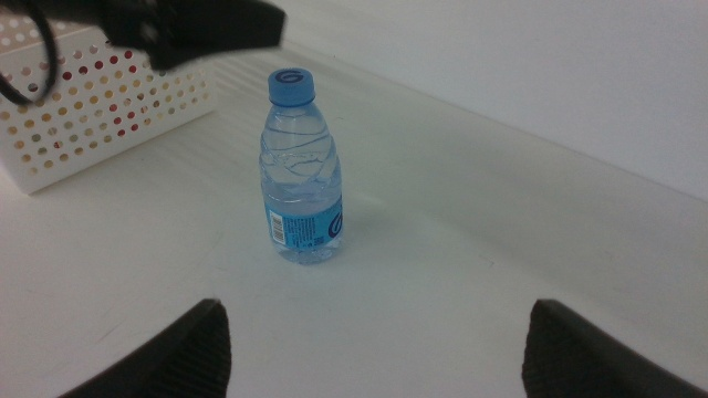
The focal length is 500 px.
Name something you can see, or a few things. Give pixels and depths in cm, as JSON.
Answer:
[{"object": "dustbin", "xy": [100, 105], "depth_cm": 51.4}, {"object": "bottle", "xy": [301, 181], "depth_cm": 37.7}]

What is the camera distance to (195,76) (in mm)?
593

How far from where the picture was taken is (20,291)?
419mm

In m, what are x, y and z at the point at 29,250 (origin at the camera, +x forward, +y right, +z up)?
(0.454, -0.293, -0.047)

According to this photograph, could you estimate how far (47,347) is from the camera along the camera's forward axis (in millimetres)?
378

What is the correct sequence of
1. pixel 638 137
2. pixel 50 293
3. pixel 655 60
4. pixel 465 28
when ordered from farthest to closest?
pixel 465 28 → pixel 638 137 → pixel 655 60 → pixel 50 293

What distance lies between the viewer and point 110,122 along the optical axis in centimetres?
53.4

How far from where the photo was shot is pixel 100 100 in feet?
1.680

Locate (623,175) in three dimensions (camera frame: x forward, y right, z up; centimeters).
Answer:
(54.0, 28.9, 2.5)

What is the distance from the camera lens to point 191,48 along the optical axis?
0.257 metres

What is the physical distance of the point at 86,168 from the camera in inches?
21.51

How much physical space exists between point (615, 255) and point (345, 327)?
0.251 meters

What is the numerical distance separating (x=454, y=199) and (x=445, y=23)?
0.231m

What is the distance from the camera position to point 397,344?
0.379m

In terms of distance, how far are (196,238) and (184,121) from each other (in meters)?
0.204

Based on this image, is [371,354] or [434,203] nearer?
[371,354]

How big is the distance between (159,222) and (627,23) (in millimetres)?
483

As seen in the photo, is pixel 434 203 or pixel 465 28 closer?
pixel 434 203
